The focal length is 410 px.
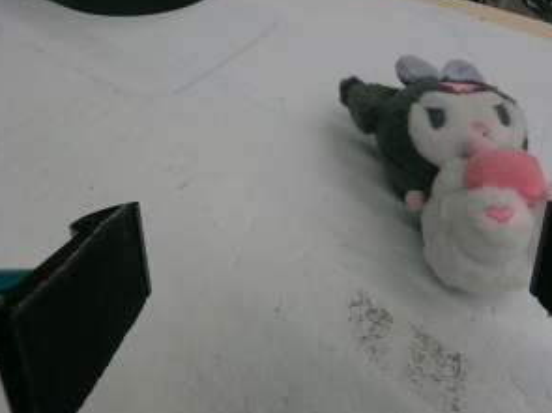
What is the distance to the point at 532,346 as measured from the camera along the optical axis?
150mm

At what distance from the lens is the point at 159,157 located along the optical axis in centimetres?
21.5

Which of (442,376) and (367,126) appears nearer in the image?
(442,376)

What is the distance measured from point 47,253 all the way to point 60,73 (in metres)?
0.143

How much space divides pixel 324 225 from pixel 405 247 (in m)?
0.037

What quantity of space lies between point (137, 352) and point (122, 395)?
0.015 meters

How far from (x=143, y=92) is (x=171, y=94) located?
0.017 metres

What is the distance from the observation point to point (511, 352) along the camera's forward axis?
5.86 inches

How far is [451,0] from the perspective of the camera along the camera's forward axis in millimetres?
346

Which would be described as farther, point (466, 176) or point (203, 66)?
point (203, 66)

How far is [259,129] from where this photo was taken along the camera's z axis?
23.0 cm

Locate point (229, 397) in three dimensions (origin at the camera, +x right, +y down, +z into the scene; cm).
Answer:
(-1.6, 6.5, 14.0)

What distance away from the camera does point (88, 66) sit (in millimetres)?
270

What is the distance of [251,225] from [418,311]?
8.0cm

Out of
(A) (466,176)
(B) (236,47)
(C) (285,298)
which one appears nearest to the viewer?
(A) (466,176)

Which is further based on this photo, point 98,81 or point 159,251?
point 98,81

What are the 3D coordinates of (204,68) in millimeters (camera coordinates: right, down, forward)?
(-47, -92, 270)

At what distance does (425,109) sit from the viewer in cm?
16.6

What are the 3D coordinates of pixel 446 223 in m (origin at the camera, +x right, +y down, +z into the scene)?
(0.061, 0.006, 0.143)

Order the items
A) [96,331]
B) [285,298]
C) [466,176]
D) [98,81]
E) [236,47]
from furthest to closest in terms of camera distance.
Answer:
1. [236,47]
2. [98,81]
3. [285,298]
4. [466,176]
5. [96,331]

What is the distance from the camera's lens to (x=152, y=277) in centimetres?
17.0

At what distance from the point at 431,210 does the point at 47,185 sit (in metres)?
0.177

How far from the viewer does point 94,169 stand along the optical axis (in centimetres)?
20.9
